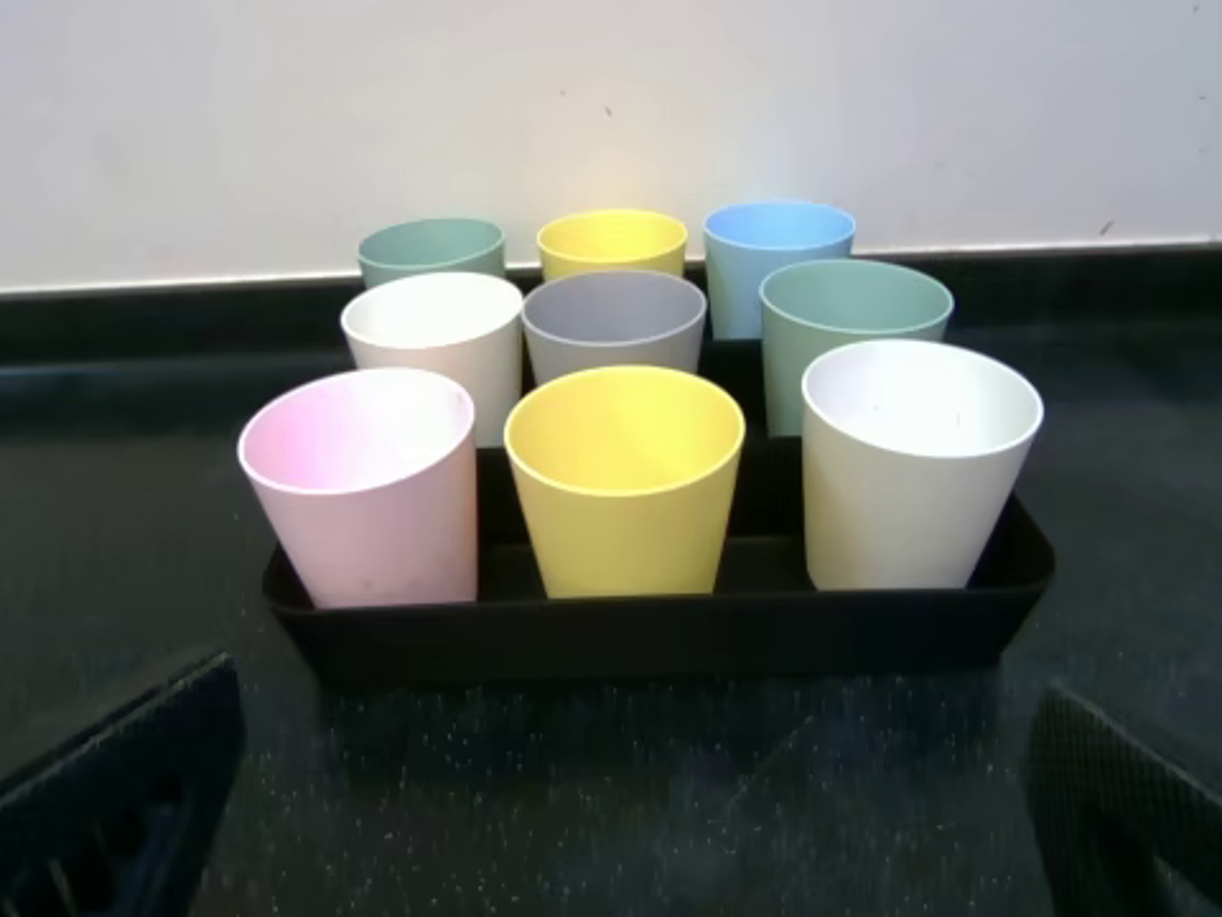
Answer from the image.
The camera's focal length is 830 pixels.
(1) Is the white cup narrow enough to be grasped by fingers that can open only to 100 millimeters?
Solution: Yes
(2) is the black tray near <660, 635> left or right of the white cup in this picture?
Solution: Left
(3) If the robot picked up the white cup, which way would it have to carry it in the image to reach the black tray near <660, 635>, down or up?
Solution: Down
